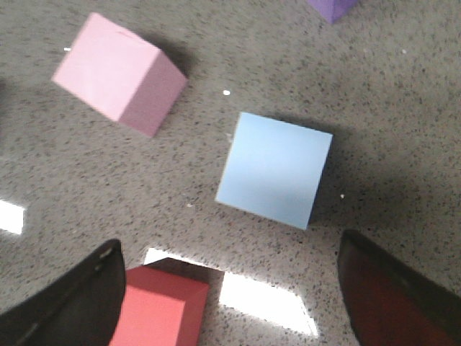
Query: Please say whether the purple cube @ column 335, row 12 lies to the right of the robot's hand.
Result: yep
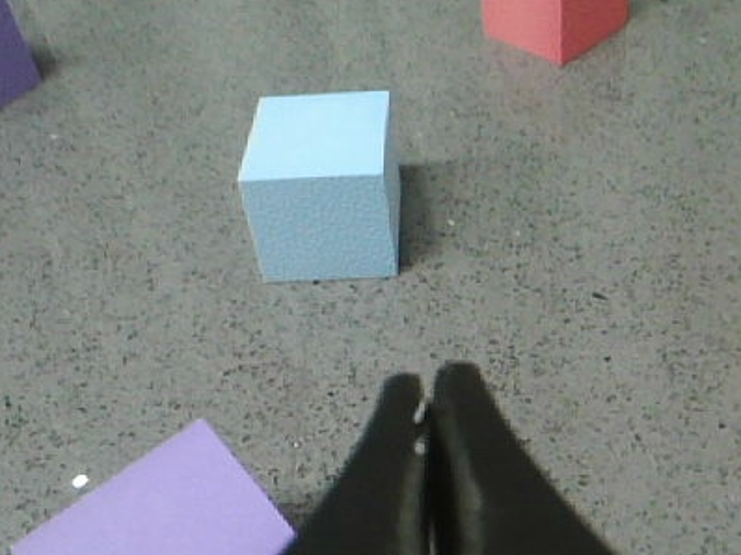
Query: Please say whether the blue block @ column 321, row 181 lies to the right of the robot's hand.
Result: nope
